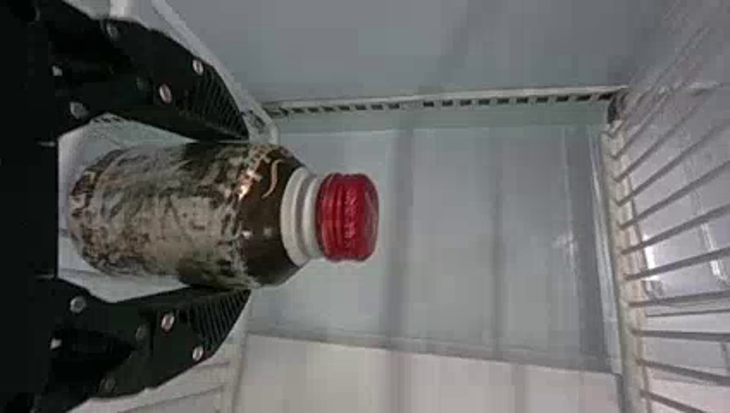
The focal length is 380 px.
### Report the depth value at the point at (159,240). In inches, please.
5.8 in

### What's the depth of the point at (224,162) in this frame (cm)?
14.8 cm

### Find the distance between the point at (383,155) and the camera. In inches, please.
13.0 in

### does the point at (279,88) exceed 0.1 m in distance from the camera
yes

